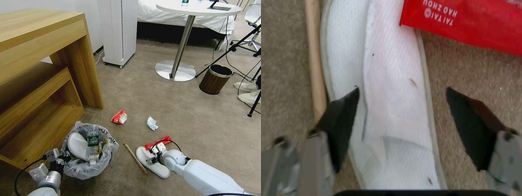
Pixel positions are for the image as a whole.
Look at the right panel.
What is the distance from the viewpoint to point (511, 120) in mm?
166

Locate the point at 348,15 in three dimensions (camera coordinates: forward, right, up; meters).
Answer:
(0.156, -0.048, 0.068)

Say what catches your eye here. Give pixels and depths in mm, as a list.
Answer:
- flat white slipper (391, 109): 158 mm

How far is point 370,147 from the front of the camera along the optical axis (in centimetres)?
15.9

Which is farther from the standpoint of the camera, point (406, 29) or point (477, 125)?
point (406, 29)

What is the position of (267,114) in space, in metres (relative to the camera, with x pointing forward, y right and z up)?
(0.164, -0.145, -0.015)

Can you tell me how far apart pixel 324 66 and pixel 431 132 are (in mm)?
132

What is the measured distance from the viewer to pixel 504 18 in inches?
5.45

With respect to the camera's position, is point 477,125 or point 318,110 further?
point 318,110

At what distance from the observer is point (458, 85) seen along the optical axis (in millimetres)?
165

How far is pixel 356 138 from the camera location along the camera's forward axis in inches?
6.26

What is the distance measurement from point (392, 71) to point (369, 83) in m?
0.03

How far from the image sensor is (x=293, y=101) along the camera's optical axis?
0.16 meters

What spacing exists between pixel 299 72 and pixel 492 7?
213mm

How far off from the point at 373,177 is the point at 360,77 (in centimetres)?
8.5

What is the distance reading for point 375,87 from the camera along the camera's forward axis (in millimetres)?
154

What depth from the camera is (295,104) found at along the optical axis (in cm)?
16.5

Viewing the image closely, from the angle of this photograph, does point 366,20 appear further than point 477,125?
Yes
